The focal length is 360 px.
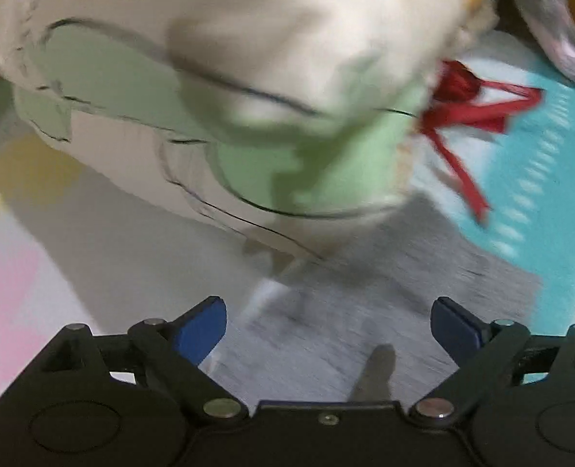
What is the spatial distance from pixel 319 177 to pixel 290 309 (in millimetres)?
81

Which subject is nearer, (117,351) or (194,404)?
(194,404)

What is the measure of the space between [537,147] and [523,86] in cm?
6.6

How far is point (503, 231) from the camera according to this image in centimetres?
20.0

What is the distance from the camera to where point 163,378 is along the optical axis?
0.070 m

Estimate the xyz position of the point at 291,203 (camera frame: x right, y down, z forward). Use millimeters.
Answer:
(2, -14, 171)

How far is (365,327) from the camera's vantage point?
0.185m

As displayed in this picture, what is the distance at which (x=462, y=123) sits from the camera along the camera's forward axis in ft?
0.818

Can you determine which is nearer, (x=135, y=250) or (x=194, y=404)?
(x=194, y=404)

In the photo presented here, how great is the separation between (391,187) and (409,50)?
64mm

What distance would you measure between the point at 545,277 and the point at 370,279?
0.110 metres

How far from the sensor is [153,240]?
0.837ft

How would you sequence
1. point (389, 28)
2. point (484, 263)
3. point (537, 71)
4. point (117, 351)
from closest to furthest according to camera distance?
point (117, 351)
point (389, 28)
point (484, 263)
point (537, 71)

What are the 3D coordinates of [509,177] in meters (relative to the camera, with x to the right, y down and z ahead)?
(0.158, -0.040, 0.220)

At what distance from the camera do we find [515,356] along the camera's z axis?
0.223 ft

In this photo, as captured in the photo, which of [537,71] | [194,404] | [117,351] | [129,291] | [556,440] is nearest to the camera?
[556,440]

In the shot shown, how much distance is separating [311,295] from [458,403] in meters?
0.150

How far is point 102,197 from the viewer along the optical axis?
11.69 inches

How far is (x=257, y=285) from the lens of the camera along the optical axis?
0.712 ft

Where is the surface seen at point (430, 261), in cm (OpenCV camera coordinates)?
(8.2, 1.6, 19.6)

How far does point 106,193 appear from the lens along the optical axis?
298 millimetres

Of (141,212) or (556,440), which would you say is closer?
(556,440)

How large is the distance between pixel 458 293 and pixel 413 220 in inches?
2.12
